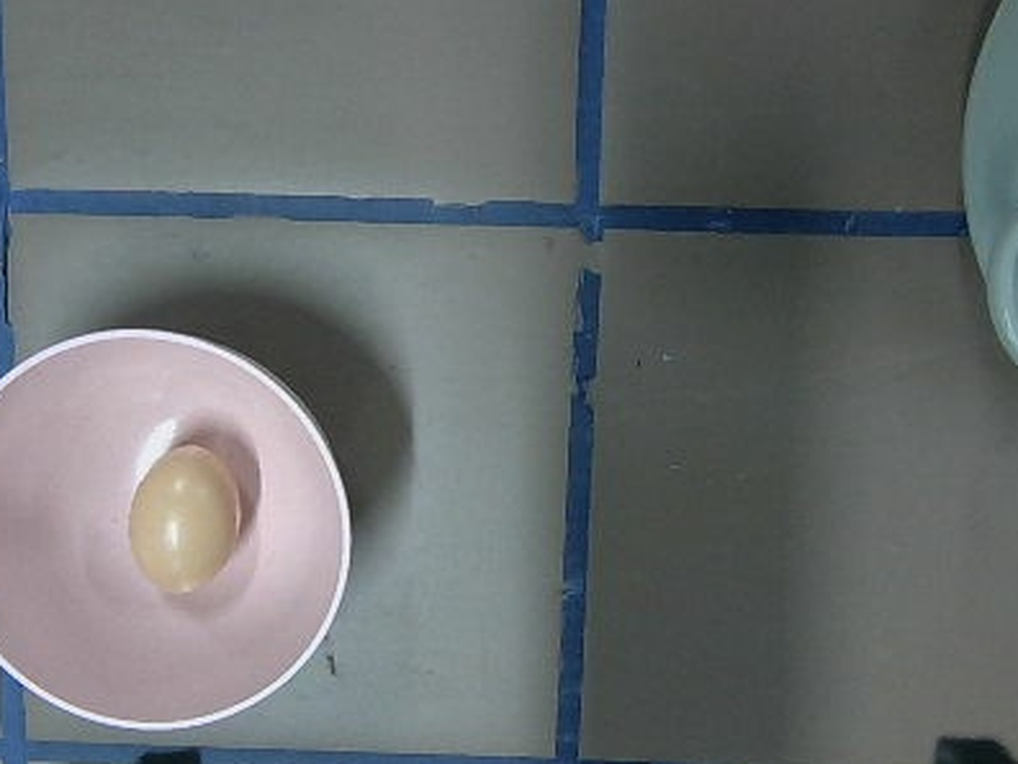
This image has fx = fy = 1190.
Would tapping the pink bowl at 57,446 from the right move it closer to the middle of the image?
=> no
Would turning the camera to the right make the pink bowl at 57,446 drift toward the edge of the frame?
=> yes
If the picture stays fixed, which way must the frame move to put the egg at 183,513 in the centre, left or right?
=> left
